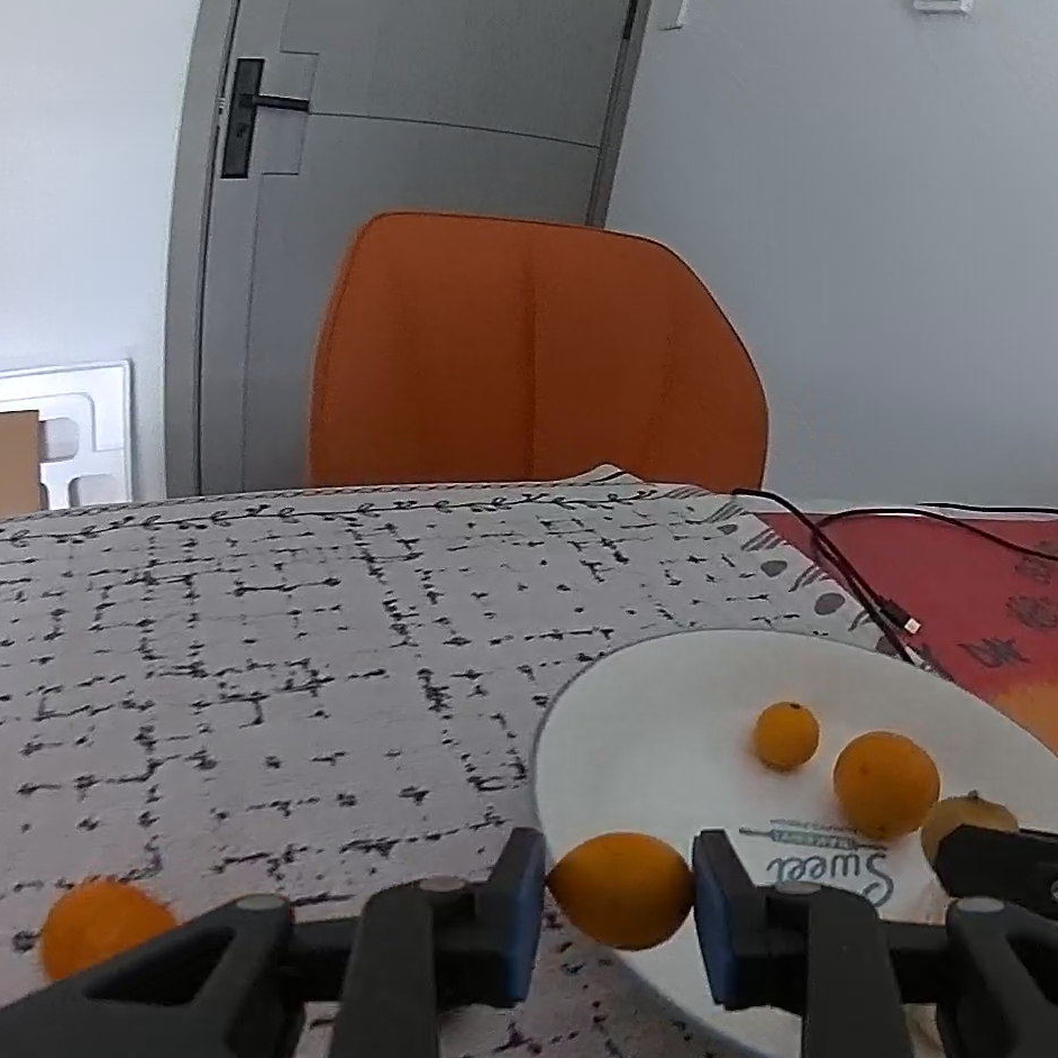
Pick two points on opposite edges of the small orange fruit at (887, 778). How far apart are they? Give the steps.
Physical size ≈ 3.6 cm
Edge pixels: (850, 824), (916, 744)
Size in pixels = √((916 − 850)² + (824 − 744)²) = 104 px
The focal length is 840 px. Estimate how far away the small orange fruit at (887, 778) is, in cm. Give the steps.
Depth = focal length × physical size / size in pixels = 840 × 3.6 / 104 = 29.1 cm
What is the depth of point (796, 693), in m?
0.327
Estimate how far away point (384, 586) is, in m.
0.375
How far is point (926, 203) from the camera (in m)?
0.931
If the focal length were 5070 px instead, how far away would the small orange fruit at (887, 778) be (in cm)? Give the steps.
Depth = focal length × physical size / size in pixels = 5070 × 3.6 / 104 = 175.5 cm
